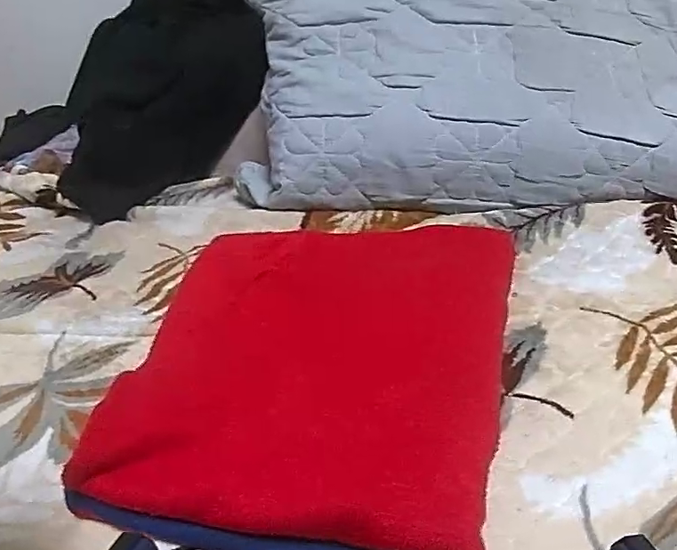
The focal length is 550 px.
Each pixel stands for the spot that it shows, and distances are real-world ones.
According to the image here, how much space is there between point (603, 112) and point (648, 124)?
0.155 ft

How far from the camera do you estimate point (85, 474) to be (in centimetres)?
22.9

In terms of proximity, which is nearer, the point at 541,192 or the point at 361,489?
the point at 361,489

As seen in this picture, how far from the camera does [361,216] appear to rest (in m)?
0.51

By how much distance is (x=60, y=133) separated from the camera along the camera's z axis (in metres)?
0.87

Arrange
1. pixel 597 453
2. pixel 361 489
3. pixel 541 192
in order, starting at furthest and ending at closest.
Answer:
pixel 541 192 → pixel 597 453 → pixel 361 489

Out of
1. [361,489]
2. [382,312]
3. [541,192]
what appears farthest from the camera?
[541,192]

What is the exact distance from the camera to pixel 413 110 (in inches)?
19.16

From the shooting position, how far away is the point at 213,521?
21.3 centimetres

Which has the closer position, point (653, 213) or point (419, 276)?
point (419, 276)

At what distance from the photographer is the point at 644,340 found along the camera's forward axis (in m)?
0.32

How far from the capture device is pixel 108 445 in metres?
0.24

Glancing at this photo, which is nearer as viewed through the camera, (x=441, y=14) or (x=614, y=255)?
(x=614, y=255)

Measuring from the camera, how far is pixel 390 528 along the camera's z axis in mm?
191

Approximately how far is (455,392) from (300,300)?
0.363 ft

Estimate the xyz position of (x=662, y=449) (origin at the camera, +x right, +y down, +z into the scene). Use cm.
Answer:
(17.1, 8.7, 24.2)

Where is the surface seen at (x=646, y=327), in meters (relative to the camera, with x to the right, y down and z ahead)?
(0.209, 0.029, 0.332)

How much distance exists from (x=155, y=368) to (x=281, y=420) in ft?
0.28

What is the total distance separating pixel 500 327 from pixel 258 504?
162 mm

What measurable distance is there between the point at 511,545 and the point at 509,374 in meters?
0.13

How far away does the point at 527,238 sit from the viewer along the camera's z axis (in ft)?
1.49

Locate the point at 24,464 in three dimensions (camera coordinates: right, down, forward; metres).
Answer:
(-0.193, 0.104, 0.278)

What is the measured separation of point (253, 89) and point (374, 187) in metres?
0.26
